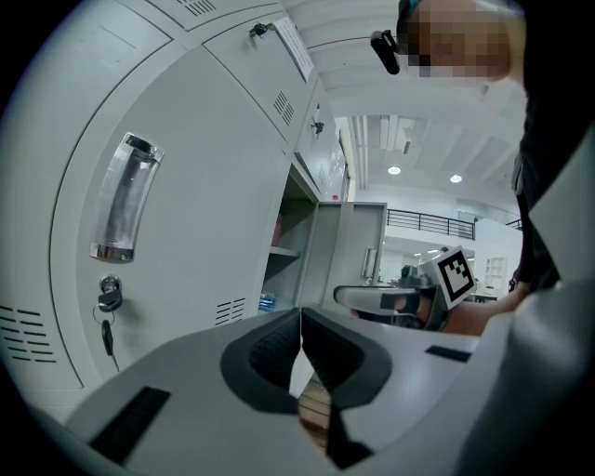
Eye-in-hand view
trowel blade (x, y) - not in the image
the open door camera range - 44 cm
